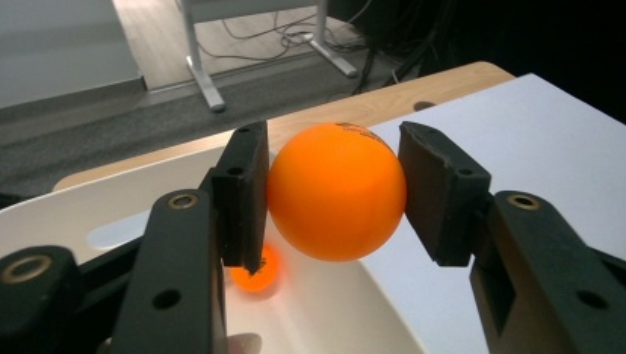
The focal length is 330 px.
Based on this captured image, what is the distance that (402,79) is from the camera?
1718mm

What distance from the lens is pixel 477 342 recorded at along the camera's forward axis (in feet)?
0.928

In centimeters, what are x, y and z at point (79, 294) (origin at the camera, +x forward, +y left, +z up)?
(6.4, 4.6, -2.3)

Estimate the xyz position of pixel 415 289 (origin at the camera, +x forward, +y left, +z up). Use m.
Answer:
(0.312, -0.097, -0.107)

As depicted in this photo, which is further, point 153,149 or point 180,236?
point 153,149

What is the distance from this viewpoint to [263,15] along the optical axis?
7.976 feet

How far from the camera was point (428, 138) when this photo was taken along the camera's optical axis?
0.097 metres

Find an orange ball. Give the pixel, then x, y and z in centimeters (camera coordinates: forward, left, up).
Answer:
[336, 191], at (8.7, -0.6, -0.4)

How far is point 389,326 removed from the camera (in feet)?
0.532

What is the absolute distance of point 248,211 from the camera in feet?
0.266

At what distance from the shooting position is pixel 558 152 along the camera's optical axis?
0.476 metres

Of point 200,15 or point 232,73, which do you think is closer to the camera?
point 200,15

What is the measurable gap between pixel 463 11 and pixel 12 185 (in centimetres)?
200.0

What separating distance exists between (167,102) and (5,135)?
2.177ft

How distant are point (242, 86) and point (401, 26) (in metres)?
0.943

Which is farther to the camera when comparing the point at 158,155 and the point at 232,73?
the point at 232,73

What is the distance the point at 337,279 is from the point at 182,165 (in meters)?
0.126

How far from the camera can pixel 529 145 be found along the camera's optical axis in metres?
0.480
